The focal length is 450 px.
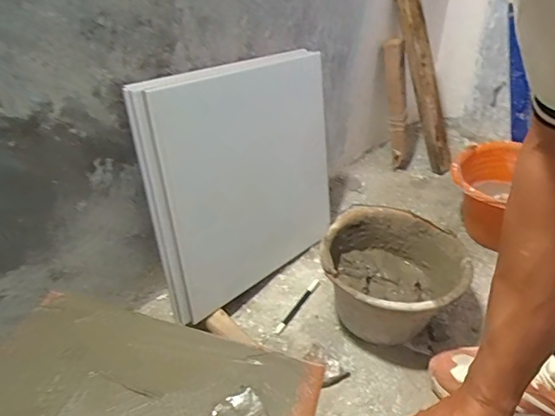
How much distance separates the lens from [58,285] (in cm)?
71.7

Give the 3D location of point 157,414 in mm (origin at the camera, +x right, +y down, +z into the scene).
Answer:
(-135, 231, 500)

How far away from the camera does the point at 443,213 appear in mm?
1123

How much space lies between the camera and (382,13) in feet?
3.458

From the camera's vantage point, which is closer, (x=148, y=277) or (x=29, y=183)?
(x=29, y=183)

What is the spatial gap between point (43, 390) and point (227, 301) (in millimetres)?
377

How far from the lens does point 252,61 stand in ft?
2.643

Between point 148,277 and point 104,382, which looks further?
point 148,277

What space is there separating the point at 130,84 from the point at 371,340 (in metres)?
0.581

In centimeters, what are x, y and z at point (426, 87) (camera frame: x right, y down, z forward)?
(37.8, -30.8, 113.5)

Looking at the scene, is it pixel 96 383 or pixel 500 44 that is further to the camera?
pixel 500 44

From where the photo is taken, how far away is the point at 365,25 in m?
1.028

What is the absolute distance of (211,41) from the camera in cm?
74.0

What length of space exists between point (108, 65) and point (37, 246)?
0.928ft

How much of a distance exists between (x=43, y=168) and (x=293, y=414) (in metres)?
0.460

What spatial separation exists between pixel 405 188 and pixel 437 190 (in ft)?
0.271

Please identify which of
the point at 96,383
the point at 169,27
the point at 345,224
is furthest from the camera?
the point at 345,224

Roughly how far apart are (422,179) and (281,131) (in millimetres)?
542

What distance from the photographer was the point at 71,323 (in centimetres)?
59.5

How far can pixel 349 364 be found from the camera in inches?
30.34

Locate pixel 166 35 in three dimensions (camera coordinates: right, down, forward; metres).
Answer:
(-0.168, -0.261, 0.675)

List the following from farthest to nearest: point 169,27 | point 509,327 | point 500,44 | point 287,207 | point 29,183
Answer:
1. point 500,44
2. point 287,207
3. point 169,27
4. point 29,183
5. point 509,327

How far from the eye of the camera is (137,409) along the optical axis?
0.505 metres
